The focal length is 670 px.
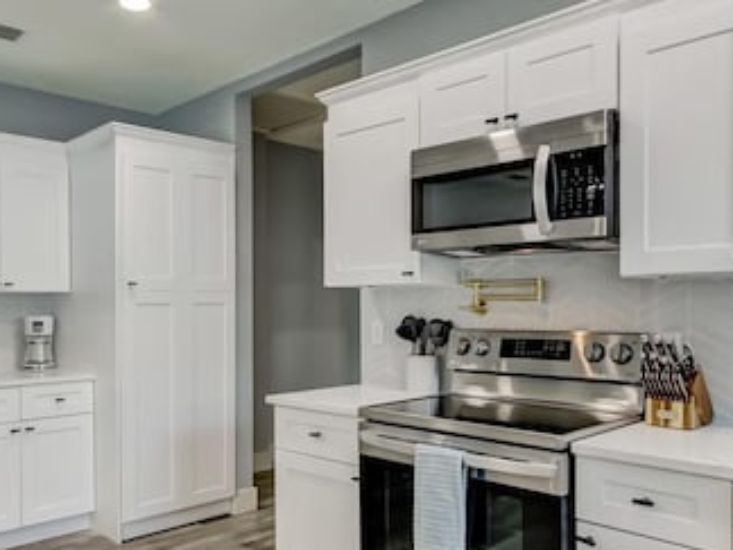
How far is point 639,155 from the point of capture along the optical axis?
7.76ft

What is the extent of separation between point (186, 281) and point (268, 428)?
2.01 meters

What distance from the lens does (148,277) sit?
3.86 m

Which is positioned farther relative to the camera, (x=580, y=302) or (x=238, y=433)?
(x=238, y=433)

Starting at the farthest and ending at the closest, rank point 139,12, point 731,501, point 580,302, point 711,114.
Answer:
point 139,12 → point 580,302 → point 711,114 → point 731,501

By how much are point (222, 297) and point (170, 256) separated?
46 centimetres

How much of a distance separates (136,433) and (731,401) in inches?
115

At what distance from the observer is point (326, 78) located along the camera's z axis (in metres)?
4.66

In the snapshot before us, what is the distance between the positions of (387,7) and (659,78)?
1.58 m

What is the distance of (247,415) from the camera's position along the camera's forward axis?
443 cm

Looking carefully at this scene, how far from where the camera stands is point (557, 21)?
255 cm

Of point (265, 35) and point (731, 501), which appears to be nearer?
point (731, 501)

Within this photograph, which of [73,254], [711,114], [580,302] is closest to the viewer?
[711,114]

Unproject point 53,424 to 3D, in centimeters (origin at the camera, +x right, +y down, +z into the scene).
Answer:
(-184, 87, 372)

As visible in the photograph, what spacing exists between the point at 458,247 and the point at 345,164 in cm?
80

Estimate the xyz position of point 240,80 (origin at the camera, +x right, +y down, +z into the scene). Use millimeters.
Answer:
(-834, -1264, 4375)

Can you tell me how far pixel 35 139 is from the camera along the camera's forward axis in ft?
13.5

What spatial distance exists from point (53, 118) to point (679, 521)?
14.2 ft

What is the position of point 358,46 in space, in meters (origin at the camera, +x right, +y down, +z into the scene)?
(-0.06, -1.25, 3.77)

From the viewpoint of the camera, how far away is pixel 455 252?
295 centimetres

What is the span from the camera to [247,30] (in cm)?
363

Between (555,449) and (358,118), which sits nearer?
(555,449)

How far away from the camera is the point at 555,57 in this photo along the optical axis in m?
2.56
